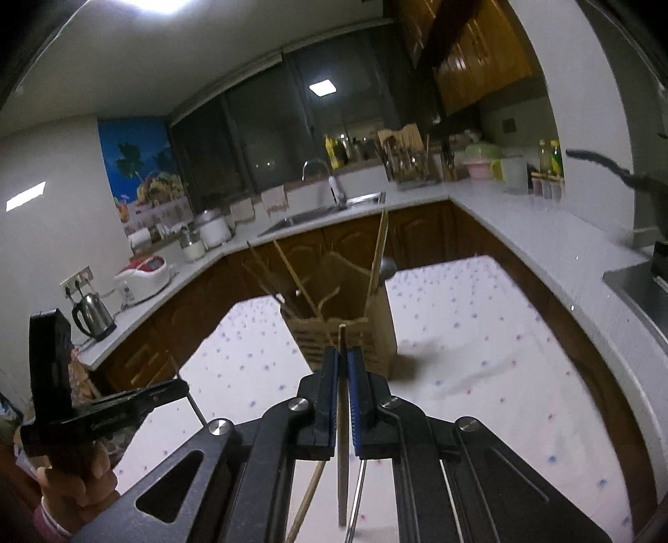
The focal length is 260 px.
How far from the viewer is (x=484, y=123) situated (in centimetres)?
140.1

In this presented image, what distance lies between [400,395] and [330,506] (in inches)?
7.14

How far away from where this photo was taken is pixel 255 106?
1727mm

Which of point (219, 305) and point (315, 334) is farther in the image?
point (219, 305)

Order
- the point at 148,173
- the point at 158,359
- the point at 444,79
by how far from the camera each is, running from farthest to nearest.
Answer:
the point at 148,173
the point at 444,79
the point at 158,359

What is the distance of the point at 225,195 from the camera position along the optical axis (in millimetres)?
2127

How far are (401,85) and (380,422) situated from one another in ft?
7.095

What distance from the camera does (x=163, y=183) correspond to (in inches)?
70.47

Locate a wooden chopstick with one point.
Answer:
(342, 402)

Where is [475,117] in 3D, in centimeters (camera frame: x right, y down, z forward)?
(104.3, -129.4, 145.3)

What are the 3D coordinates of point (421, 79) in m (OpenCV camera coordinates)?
(0.623, -1.585, 1.419)

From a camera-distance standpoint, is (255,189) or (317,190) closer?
(317,190)

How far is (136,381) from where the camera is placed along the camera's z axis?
814 mm

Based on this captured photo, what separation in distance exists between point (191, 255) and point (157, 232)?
43.6cm

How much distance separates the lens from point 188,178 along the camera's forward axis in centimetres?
205.1

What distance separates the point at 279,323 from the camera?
2.021 feet

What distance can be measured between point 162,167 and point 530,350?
2.701 metres

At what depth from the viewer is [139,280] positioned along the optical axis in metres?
1.037
